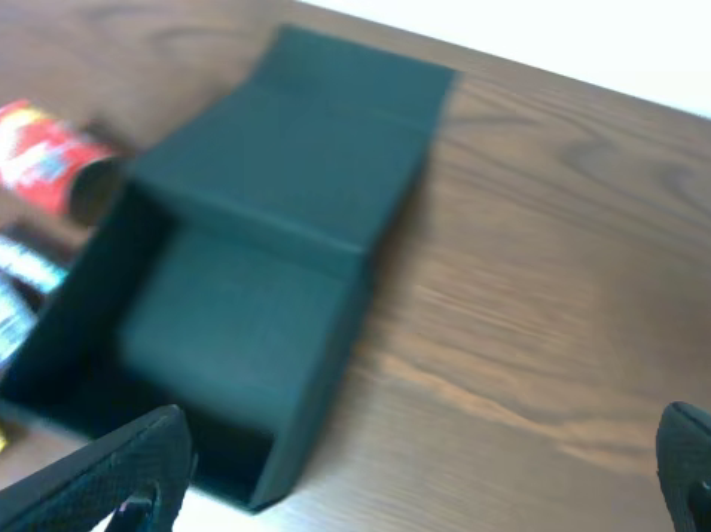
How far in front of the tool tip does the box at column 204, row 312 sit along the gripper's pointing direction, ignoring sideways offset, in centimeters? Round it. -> 28cm
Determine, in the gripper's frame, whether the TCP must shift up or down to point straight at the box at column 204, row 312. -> Down
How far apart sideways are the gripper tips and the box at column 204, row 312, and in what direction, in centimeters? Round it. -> Left 18cm
